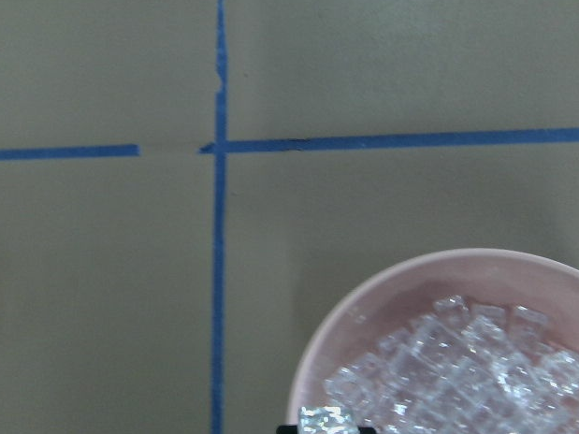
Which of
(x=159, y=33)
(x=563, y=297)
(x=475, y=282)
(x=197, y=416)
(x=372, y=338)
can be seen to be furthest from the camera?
(x=159, y=33)

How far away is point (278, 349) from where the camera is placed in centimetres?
33.2

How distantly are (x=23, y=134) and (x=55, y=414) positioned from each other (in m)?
0.245

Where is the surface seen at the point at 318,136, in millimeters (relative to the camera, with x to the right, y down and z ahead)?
(23, -63, 338)

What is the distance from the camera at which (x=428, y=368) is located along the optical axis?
269 mm

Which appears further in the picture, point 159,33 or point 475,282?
point 159,33

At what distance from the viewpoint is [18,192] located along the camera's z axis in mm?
384

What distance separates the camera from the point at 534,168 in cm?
30.8

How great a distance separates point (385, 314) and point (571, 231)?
0.471 ft

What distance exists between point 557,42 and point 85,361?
44.2 centimetres

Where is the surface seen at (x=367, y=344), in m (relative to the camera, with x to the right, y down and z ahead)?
(0.053, 0.087, 0.293)

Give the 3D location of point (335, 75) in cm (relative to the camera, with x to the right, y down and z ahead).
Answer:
(3.6, -11.1, 33.8)

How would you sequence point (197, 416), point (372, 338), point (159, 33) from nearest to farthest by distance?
point (372, 338) < point (197, 416) < point (159, 33)

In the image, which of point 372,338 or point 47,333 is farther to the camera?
point 47,333

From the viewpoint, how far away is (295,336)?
0.330 m

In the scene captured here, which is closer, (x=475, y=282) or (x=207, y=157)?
(x=475, y=282)

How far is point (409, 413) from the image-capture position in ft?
0.857

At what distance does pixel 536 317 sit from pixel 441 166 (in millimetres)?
119

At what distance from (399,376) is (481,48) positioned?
0.794 feet

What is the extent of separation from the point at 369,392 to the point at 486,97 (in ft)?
0.735

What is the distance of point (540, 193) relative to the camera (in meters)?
0.306

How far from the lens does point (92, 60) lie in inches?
14.90

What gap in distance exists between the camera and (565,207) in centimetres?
30.3
